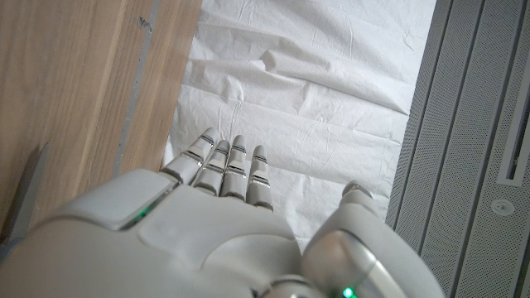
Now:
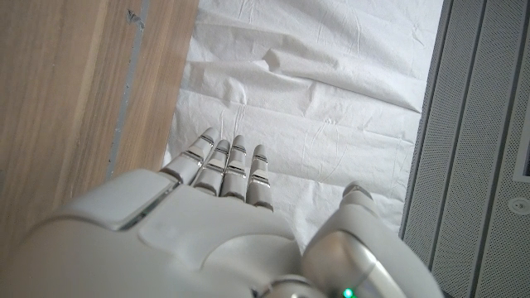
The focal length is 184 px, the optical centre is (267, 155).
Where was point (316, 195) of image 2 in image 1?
[306, 189]
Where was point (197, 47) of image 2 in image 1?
[199, 46]
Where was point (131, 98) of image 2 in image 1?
[139, 91]
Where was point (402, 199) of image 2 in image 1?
[387, 196]
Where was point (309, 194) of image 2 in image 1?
[299, 187]
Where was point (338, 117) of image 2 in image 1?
[329, 116]
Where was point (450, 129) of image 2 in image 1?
[441, 132]
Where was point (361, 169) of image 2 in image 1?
[349, 165]
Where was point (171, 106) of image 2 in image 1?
[173, 100]
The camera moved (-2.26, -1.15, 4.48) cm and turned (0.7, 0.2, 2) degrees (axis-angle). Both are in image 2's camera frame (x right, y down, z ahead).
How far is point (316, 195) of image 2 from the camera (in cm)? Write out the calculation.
Match in image 1: (306, 189)
Lens distortion: small
Corrected for the turn = (306, 189) rotated by (-0.7, -0.2, -2) degrees = (307, 190)
Disparity in x = 307 - 316 = -9 px, too small to triangulate
Depth by eye ≈ 62.8 cm
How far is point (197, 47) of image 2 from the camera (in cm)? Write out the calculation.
Match in image 1: (199, 46)
Lens distortion: small, but non-square pixels can throw off triangulation
Depth by eye ≈ 52.9 cm
